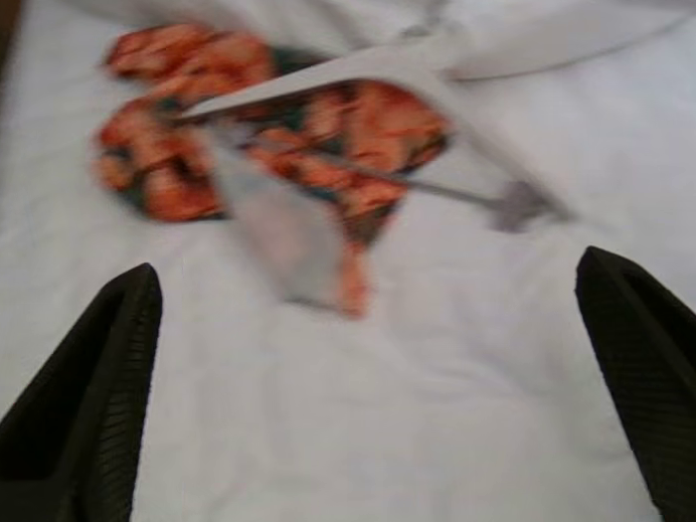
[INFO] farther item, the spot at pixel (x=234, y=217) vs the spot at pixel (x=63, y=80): The spot at pixel (x=63, y=80)
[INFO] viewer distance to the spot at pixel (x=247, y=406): 595 millimeters
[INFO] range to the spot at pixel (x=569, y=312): 609 millimeters
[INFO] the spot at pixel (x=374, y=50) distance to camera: 729 millimeters
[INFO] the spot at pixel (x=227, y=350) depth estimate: 631 millimeters
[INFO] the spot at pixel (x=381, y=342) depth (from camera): 617 millimeters
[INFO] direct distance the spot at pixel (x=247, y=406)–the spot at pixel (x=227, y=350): 65 millimeters
